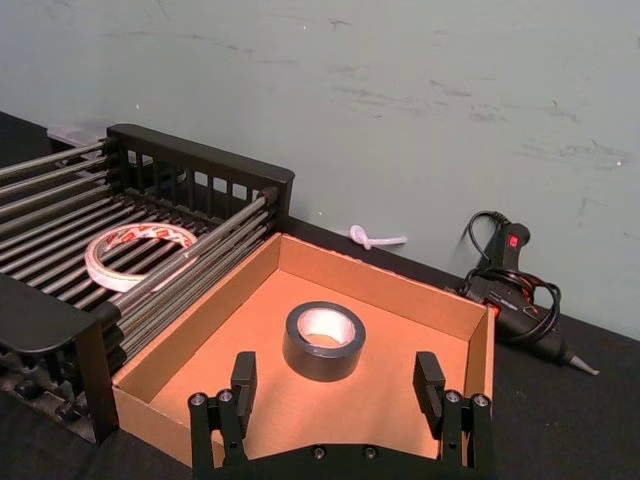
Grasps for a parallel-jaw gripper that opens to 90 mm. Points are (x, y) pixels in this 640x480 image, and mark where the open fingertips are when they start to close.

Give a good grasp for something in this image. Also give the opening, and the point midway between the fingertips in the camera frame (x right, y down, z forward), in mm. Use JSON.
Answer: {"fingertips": [[271, 334], [374, 357]], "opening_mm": 81, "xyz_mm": [0, 77, 303]}

